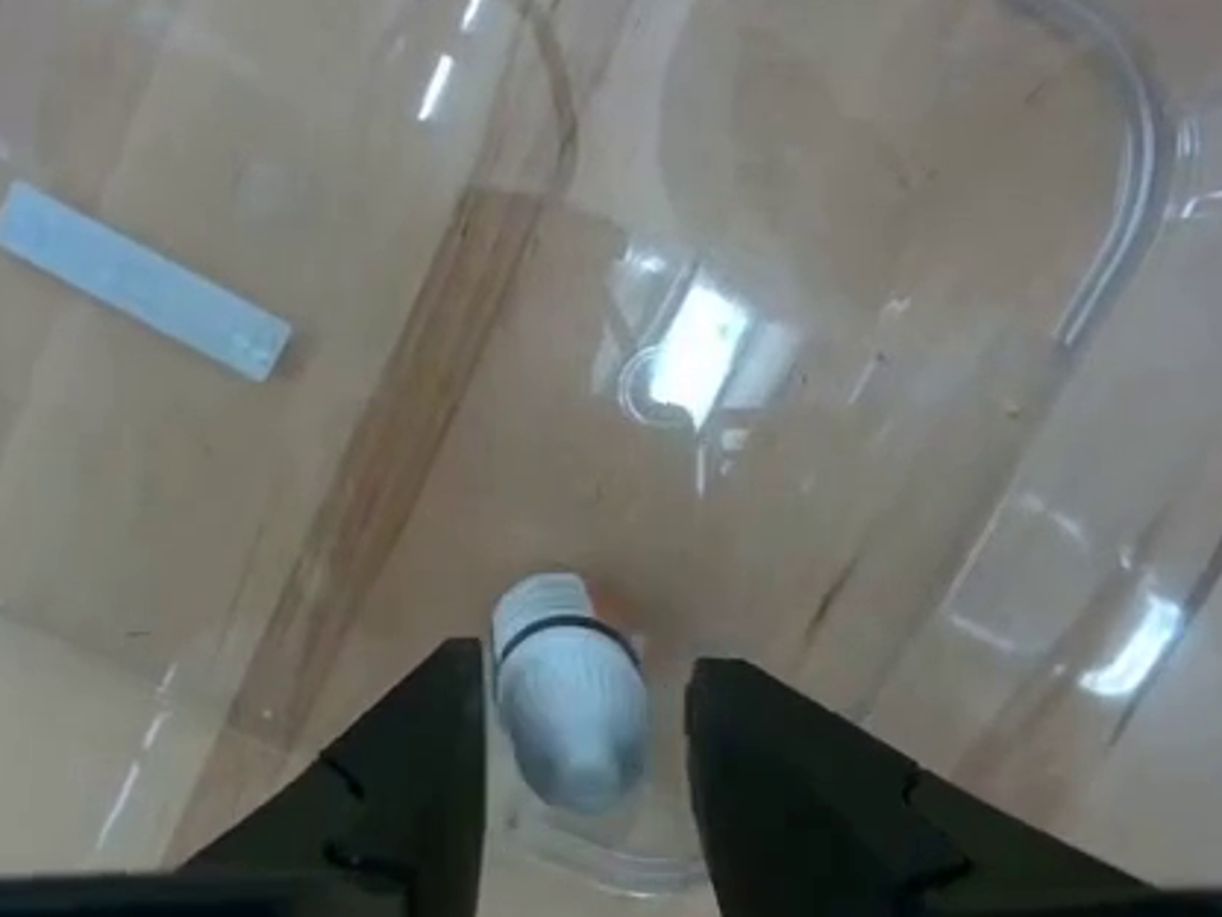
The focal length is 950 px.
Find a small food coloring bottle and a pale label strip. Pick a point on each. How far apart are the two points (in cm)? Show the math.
Small food coloring bottle: pixel (565, 689), depth ~ 10.4 cm
Pale label strip: pixel (139, 283), depth ~ 12.9 cm
Gap in the image plane ~ 7.6 cm
Depth gap = 12.9 - 10.4 = 2.5 cm
Straight-line distance = sqrt(gap in the image plane**2 + depth gap**2) = sqrt(7.6**2 + 2.5**2) = 8.0 cm
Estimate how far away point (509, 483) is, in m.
0.137
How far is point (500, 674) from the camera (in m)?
0.114
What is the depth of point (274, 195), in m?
0.127
